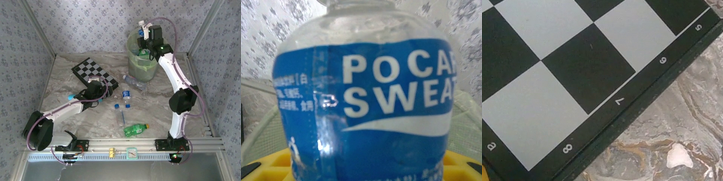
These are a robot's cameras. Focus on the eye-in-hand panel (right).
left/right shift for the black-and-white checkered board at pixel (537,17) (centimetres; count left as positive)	6
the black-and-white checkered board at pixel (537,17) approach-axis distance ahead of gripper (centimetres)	9
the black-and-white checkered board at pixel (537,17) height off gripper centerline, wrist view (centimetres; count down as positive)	-3
